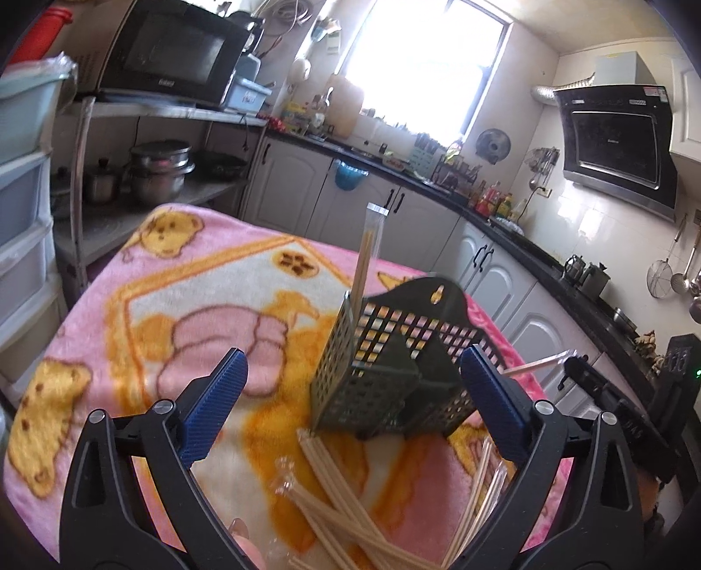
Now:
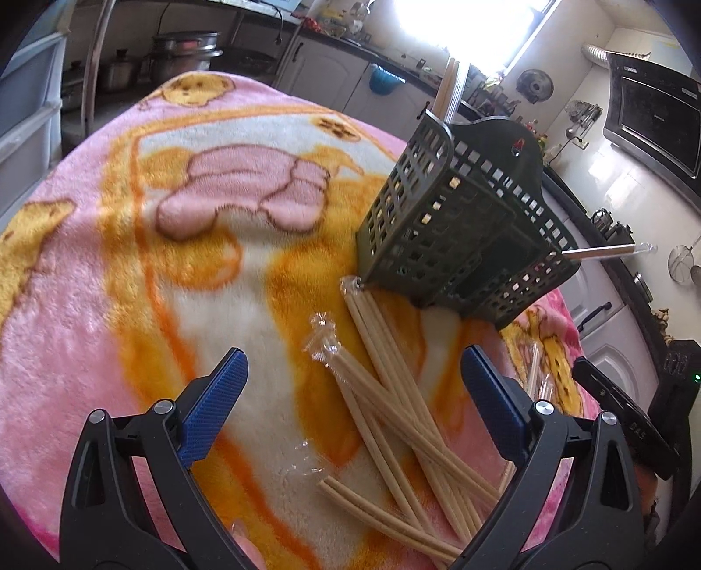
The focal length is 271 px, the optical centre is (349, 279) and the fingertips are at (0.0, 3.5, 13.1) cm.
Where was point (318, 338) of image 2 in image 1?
[280, 477]
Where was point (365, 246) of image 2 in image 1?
[315, 398]
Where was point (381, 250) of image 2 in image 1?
[323, 405]
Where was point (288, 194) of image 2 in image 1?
[253, 357]
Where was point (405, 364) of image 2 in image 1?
[349, 488]
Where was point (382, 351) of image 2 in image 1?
[329, 481]
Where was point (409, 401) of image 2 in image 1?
[353, 514]
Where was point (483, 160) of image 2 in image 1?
[407, 314]
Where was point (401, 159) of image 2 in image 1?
[336, 323]
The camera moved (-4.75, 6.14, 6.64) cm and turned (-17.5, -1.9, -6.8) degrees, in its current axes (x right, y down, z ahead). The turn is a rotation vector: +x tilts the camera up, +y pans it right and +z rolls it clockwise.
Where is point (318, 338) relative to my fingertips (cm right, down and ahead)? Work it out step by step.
In image 1: (280, 477)
Lens distortion: too large to triangulate
Depth by eye ≈ 15.4 cm
Right of the camera = (x - centre x) * depth / focal length = (318 - 349) * 15.4 / 271 = -1.8 cm
Down from the camera = (y - centre y) * depth / focal length = (338 - 279) * 15.4 / 271 = 3.4 cm
From the fingertips = (right, down, depth) - fingertips = (-1.8, 3.4, 15.4) - (0.0, 3.5, 13.1) = (-1.8, -0.1, 2.3) cm
Between the fingers? no
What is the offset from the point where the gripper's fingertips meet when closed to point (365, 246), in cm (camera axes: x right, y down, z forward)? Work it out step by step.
In image 1: (315, 398)
Lens distortion: too large to triangulate
Depth by eye ≈ 21.0 cm
Right of the camera = (x - centre x) * depth / focal length = (365 - 349) * 21.0 / 271 = 1.2 cm
Down from the camera = (y - centre y) * depth / focal length = (246 - 279) * 21.0 / 271 = -2.6 cm
From the fingertips = (right, down, depth) - fingertips = (1.2, -2.6, 21.0) - (0.0, 3.5, 13.1) = (1.2, -6.1, 7.9) cm
Between the fingers? no
